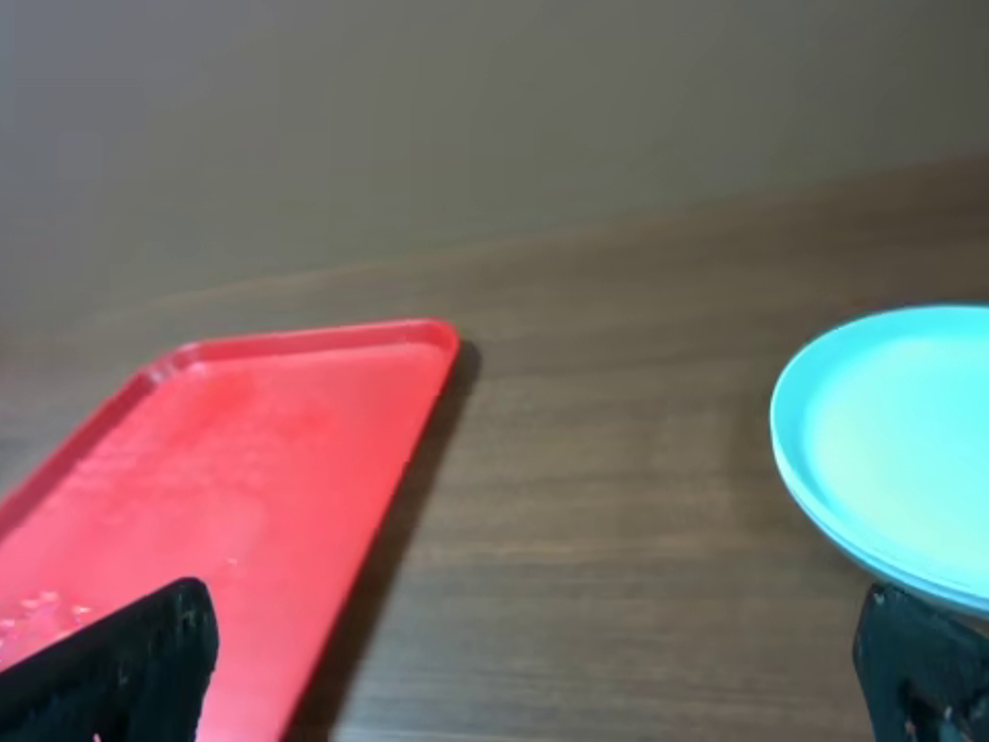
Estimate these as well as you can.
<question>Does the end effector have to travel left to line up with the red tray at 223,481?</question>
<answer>yes</answer>
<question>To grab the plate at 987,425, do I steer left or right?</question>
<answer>right</answer>
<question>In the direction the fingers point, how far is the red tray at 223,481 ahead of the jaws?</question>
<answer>288 mm</answer>
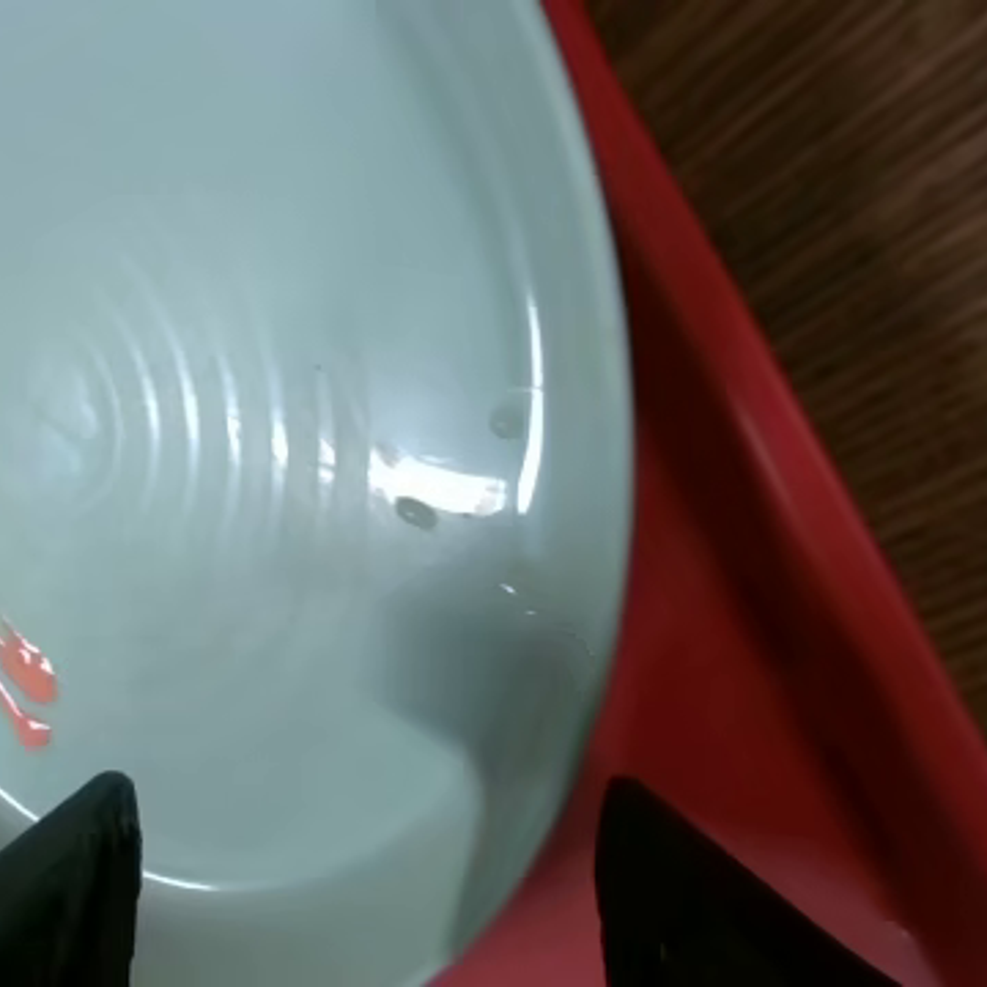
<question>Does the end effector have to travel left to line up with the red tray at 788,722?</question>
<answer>no</answer>
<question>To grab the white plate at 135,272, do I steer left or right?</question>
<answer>left</answer>
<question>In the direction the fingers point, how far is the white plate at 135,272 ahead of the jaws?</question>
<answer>54 mm</answer>
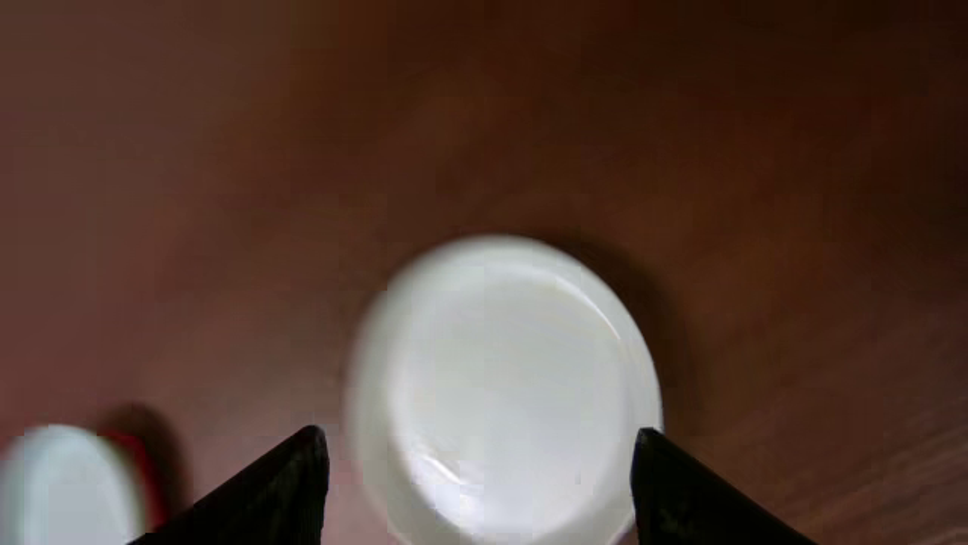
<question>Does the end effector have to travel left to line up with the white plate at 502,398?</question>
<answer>no</answer>
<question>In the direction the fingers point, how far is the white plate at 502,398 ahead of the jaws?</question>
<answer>156 mm</answer>
